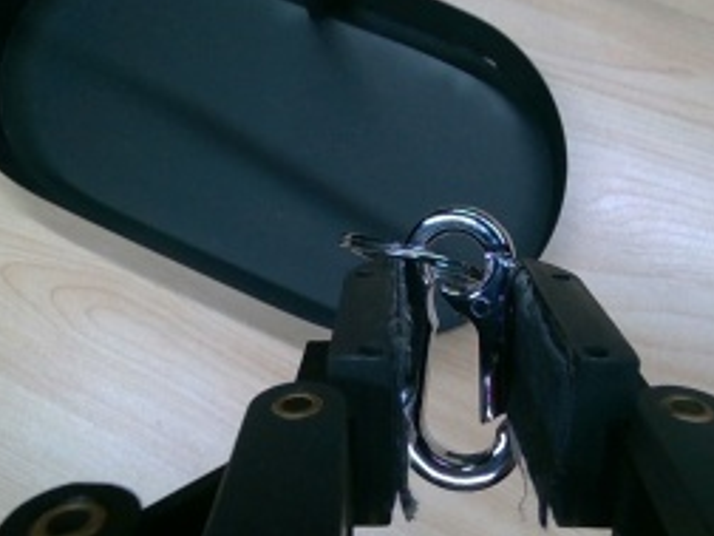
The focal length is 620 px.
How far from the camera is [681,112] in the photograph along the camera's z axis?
282mm

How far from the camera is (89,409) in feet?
0.99

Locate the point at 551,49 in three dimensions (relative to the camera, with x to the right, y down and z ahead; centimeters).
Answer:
(9.5, -10.7, 29.8)

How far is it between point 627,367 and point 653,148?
0.24 metres

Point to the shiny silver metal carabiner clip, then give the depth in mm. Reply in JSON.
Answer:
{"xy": [460, 361], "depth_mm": 277}

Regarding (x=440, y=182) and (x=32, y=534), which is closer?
(x=32, y=534)

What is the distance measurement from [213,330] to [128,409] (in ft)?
0.18

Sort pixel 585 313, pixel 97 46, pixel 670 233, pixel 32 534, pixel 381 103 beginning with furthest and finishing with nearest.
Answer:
pixel 97 46, pixel 381 103, pixel 670 233, pixel 585 313, pixel 32 534

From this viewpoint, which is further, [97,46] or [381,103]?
[97,46]

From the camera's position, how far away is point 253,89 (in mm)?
313

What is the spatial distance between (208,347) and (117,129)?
12.0 centimetres

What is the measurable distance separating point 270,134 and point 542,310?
0.24 meters

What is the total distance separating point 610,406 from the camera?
2.86 inches

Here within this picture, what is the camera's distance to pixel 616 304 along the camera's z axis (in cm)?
27.1

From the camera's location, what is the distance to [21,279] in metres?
0.32

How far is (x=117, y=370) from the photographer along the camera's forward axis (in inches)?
11.89

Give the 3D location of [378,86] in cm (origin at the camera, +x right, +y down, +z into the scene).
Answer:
(1.1, -8.8, 30.2)

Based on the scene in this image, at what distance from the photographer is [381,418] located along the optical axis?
7.8 centimetres
